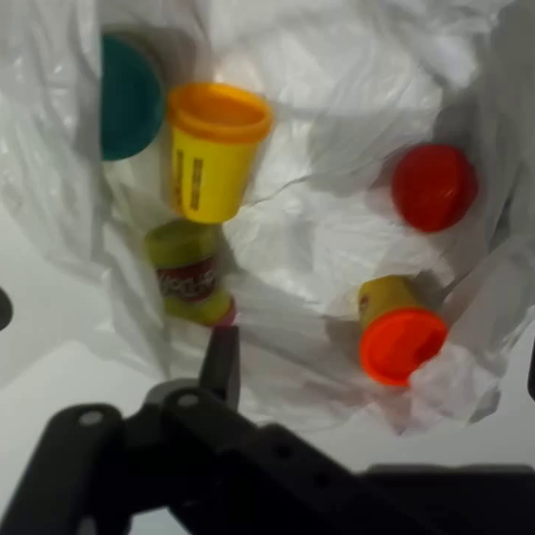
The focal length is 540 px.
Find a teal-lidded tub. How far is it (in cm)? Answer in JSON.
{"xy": [128, 101], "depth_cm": 22.3}
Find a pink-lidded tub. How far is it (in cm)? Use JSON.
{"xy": [190, 275], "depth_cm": 28.9}
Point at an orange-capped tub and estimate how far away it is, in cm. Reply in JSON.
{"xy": [402, 335], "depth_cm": 30.4}
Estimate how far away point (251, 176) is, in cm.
29.9
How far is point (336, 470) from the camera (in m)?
0.09
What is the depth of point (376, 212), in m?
0.31
